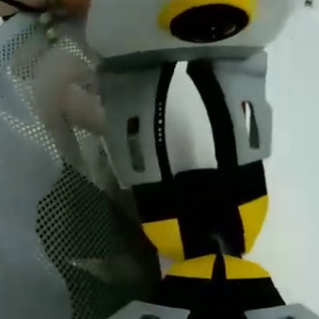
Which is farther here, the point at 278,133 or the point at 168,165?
the point at 278,133

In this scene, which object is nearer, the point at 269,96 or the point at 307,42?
the point at 269,96

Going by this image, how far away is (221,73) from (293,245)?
0.14m

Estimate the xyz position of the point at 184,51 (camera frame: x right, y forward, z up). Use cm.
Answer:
(0.8, 7.2, 4.4)

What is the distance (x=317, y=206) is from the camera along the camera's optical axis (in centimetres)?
13.0

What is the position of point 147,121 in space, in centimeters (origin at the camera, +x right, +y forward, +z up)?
(-0.6, 9.3, 1.8)

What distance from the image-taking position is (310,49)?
0.25m

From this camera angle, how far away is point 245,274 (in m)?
0.08

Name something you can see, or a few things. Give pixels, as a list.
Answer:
- black remote (212, 203)

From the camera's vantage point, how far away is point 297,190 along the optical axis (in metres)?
0.14

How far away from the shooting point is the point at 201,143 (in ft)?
0.59

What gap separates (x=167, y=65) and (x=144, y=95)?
1.8 centimetres

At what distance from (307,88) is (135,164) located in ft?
0.82

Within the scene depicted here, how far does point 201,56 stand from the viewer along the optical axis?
0.258 feet

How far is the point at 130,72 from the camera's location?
0.08m

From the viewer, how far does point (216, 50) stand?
72 millimetres

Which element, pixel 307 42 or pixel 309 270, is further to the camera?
pixel 307 42
